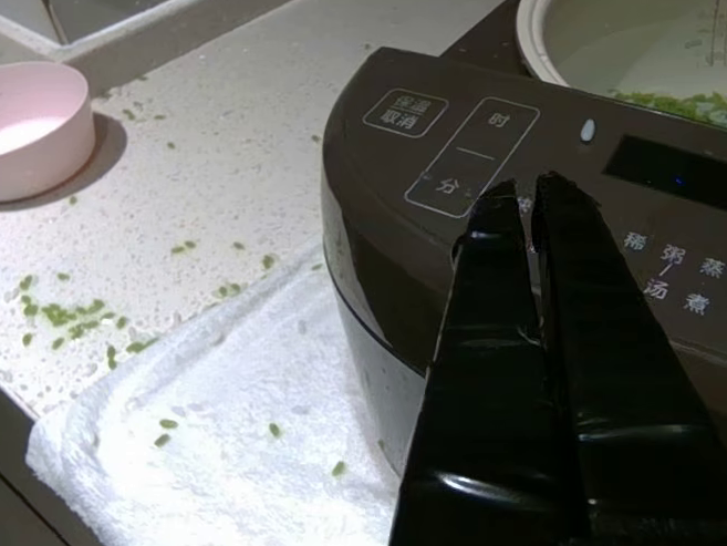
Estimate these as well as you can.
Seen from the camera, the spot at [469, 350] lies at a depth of 10 centimeters.
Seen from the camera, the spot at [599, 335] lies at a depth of 9 centimeters.
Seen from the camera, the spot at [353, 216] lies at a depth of 20 centimeters.
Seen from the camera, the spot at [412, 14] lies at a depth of 68 centimeters.
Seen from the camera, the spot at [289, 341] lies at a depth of 41 centimeters.
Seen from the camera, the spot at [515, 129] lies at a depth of 20 centimeters.
